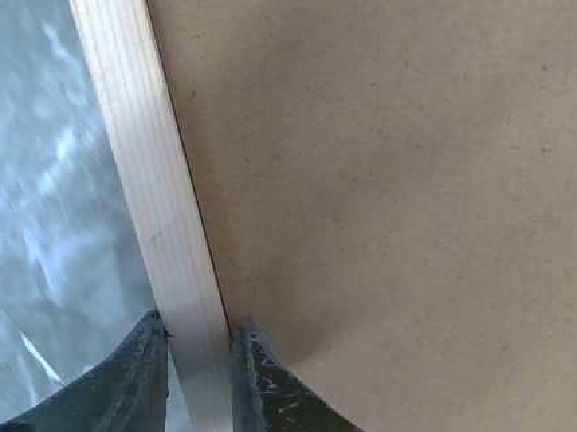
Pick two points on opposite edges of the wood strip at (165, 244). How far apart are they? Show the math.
Real span: about 1.5 cm
Edge pixels: (143, 251), (204, 234)
Apparent span = sqrt((204 - 143)^2 + (251 - 234)^2) = 63 px
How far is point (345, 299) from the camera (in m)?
0.154
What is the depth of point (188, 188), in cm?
13.8
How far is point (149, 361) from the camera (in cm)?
11.8
